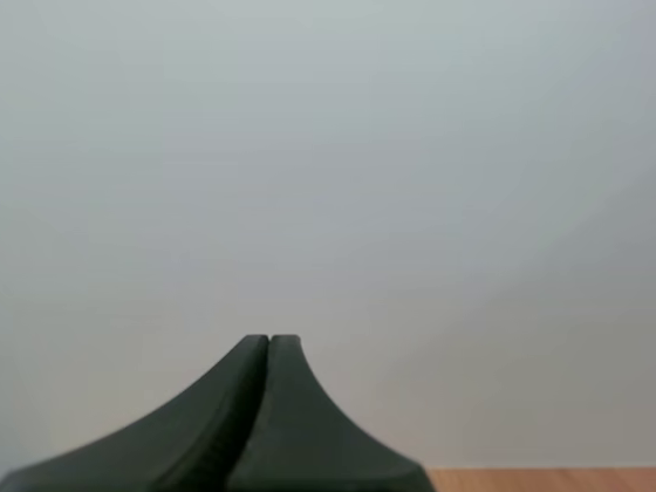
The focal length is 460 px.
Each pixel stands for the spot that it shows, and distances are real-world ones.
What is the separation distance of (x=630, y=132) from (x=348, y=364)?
323 millimetres

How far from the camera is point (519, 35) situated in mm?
374

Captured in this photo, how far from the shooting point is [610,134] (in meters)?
0.39

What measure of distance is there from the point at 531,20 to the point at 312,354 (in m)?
0.35

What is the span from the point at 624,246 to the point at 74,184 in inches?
19.65

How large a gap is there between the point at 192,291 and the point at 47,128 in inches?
7.64

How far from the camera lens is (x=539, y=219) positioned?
40.5 centimetres

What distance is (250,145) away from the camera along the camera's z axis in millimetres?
397

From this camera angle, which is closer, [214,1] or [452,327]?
[214,1]

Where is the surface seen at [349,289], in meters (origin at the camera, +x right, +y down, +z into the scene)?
(0.020, 0.040, 0.423)

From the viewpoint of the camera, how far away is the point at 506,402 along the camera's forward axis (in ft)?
1.45

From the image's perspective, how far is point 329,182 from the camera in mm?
403

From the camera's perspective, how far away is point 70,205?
1.353ft

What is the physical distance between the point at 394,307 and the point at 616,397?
0.23 m

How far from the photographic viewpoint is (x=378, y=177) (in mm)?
401

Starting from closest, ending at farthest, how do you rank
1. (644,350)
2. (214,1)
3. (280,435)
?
(280,435) < (214,1) < (644,350)

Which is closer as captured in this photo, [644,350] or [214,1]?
[214,1]

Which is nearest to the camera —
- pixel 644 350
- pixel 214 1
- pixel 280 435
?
pixel 280 435

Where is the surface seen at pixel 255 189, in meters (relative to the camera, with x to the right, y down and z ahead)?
(-0.064, -0.051, 0.406)

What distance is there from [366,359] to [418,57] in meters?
0.28

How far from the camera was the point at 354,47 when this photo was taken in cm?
37.8

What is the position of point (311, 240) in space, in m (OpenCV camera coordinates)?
(-0.016, -0.005, 0.415)
